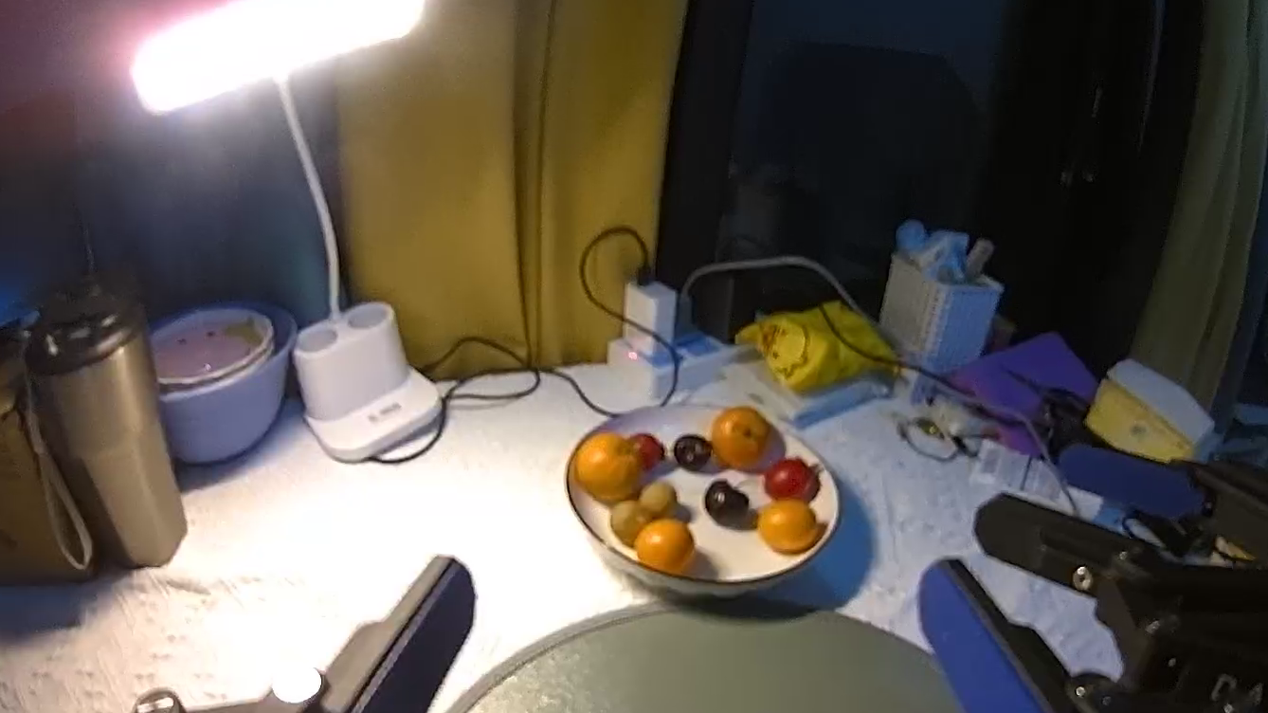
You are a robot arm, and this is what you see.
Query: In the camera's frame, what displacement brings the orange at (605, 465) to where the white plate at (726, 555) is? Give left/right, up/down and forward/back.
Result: Right by 7.5 centimeters, then down by 5.5 centimeters, then back by 0.9 centimeters.
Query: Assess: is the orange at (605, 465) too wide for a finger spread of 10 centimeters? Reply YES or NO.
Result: NO.
